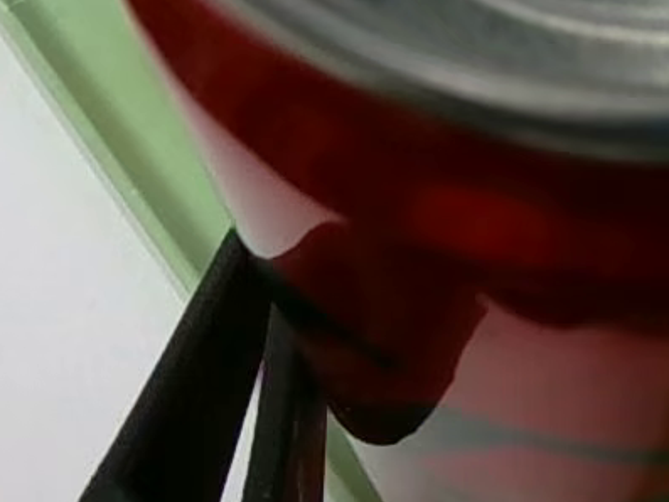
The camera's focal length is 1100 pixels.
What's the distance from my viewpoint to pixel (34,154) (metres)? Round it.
approx. 0.23 metres
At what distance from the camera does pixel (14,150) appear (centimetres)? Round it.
approx. 23 centimetres
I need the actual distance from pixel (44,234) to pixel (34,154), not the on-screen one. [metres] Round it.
approx. 0.02 metres
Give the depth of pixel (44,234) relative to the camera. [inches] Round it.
approx. 9 inches
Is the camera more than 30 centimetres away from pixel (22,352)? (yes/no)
no
